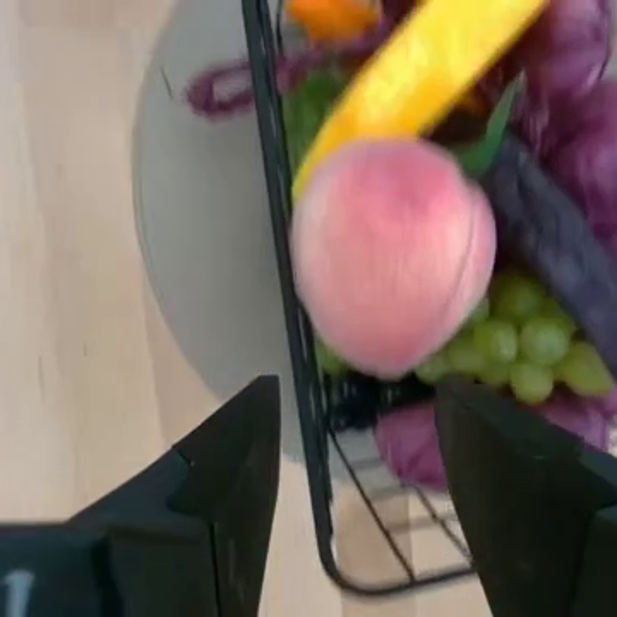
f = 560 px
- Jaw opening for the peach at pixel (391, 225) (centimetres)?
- My estimate is 6.8 cm.
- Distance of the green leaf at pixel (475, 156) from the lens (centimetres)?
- The depth is 18.8 cm.
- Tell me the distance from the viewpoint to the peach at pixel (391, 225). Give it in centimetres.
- Looks like 16.6 cm.
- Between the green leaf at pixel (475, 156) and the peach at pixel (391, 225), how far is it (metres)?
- About 0.047 m apart.
